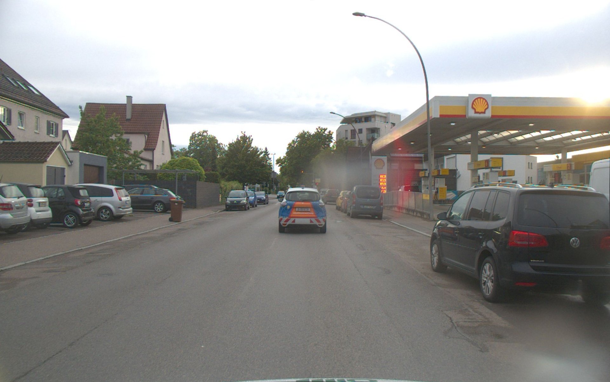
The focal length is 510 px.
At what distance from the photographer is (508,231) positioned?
701 cm

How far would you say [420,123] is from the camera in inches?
1185

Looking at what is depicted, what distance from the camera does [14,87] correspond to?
39390mm

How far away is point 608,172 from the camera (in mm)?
17053

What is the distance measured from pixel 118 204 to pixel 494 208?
62.9 ft

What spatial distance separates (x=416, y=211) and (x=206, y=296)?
24.3 m

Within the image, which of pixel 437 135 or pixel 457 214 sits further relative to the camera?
pixel 437 135

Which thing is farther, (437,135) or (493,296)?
(437,135)

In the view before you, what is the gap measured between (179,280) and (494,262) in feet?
17.0

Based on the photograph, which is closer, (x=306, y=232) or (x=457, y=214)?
(x=457, y=214)

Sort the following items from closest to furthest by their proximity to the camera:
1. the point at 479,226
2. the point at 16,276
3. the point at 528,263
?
1. the point at 528,263
2. the point at 479,226
3. the point at 16,276

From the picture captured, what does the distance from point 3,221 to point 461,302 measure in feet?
43.9

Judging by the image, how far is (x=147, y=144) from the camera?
55.7 meters

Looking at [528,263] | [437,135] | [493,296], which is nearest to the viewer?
[528,263]

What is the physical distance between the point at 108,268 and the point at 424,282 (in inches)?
248

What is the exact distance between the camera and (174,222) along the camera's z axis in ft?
83.1

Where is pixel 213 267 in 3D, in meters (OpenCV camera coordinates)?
(-1.97, 1.55, 10.45)

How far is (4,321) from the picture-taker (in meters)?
6.37

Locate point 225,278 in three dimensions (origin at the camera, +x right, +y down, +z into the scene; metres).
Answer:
(-1.49, 1.52, 9.03)

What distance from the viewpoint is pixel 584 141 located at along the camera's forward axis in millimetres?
41214

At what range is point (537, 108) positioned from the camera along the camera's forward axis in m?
27.1

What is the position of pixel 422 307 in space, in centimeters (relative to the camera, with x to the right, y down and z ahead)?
(152, 153, 692)

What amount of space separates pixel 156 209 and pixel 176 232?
12.0 m
